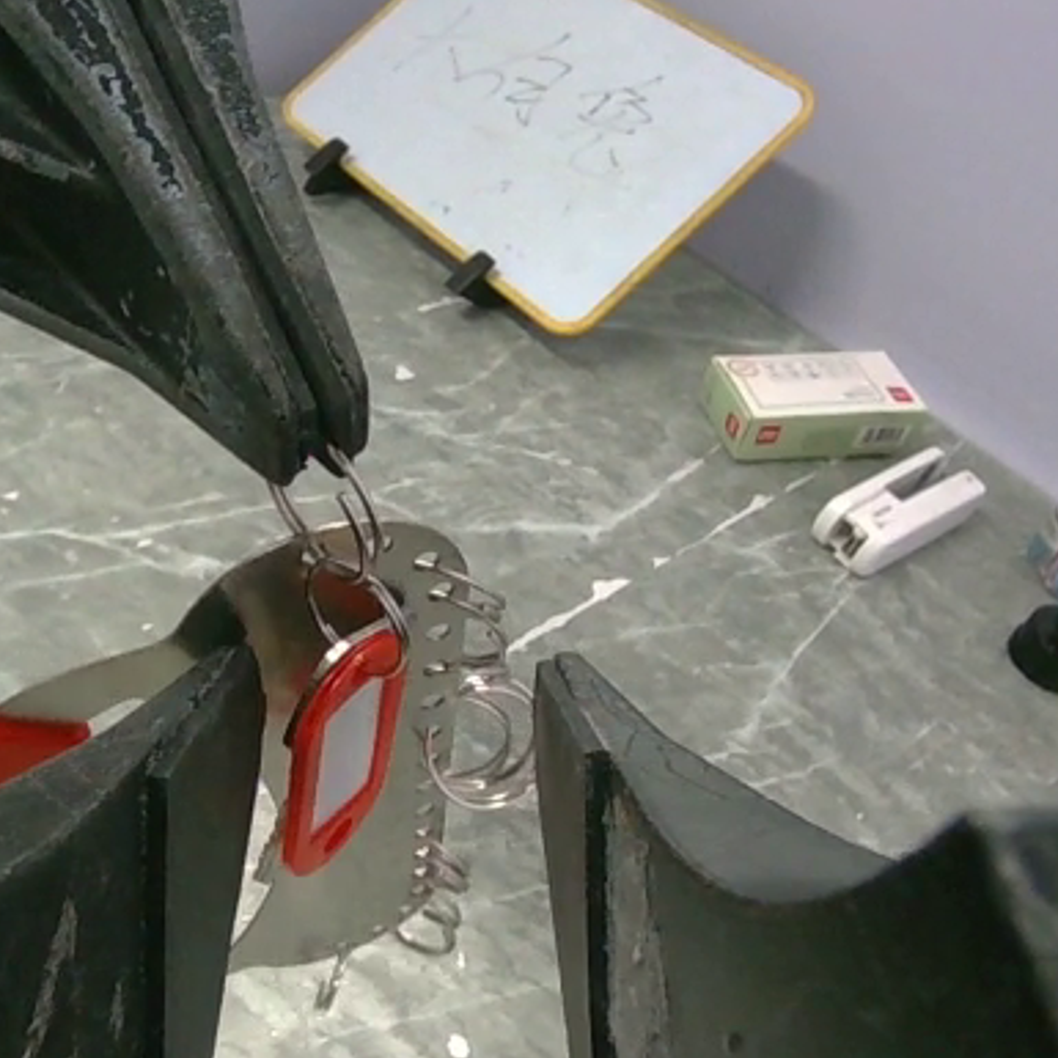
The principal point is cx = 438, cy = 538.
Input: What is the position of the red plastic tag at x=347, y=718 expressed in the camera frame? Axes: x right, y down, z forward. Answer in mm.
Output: -12, 25, 149
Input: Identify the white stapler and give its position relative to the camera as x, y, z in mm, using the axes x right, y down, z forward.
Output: 238, -17, 552
